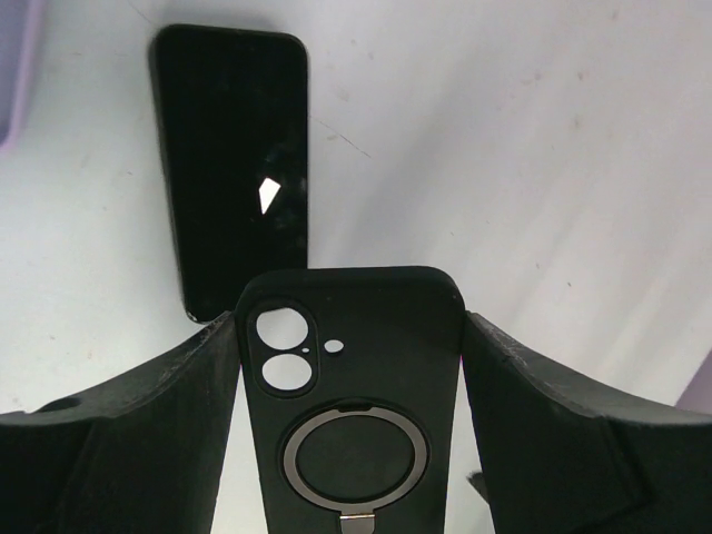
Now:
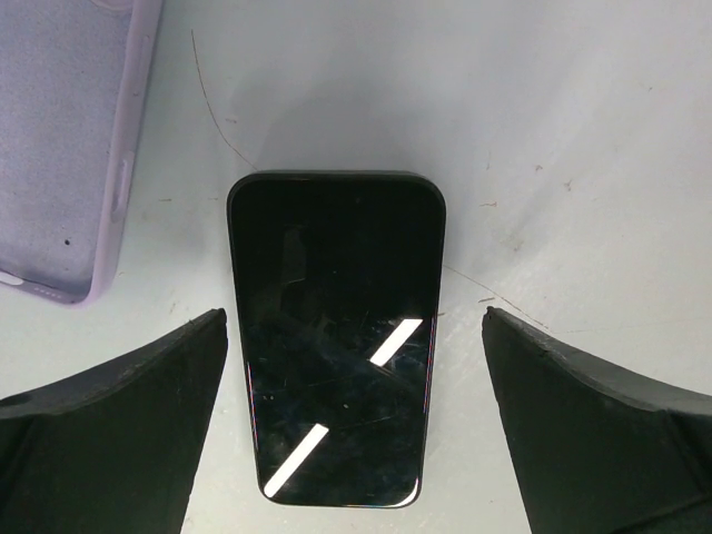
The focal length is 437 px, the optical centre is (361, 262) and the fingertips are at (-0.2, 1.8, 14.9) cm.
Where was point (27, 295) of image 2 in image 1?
out of view
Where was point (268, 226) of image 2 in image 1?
[187, 67]
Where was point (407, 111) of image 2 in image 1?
out of view
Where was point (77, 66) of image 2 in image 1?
out of view
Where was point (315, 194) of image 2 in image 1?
[221, 42]
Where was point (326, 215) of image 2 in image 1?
[231, 60]
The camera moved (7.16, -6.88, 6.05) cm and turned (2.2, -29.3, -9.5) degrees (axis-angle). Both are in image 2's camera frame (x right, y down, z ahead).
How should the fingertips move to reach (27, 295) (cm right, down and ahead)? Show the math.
Same point in image 1: out of view, so can't triangulate
Estimated depth: about 16.5 cm
Right of the camera: about -12.8 cm
Down from the camera: about 1.3 cm
Offset = (right, down, depth) - fingertips = (-12.8, 1.3, 16.5) - (-0.2, 1.8, 14.9) = (-12.6, -0.5, 1.6) cm
Would closing now pinch that exact spot? no
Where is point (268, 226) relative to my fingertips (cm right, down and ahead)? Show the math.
Same point in image 1: (187, 67)
Lens distortion: small
With the camera's turn undone = (187, 67) rotated by (-2.2, 29.3, 9.5) degrees = (450, 89)
Parallax in x = 450 - 268 = 182 px
Pixels from centre = 450 - 361 = 89 px
Depth = (focal length * move right - pixels from centre * move ahead) / parallax = (437 * 7.16 - 89 * 6.05) / 182 = (3128.92 - 538.45) / 182 = 2590.47 / 182 = 14.2 cm
Right of the camera = (x - centre x) * depth / focal length = (268 - 361) * 14.2 / 437 = -3.0 cm
Down from the camera = (y - centre y) * depth / focal length = (226 - 262) * 14.2 / 437 = -1.2 cm
Offset = (right, down, depth) - fingertips = (-3.0, -1.2, 14.2) - (-0.2, 1.8, 14.9) = (-2.8, -3.0, -0.7) cm
Would closing now pinch that exact spot? no
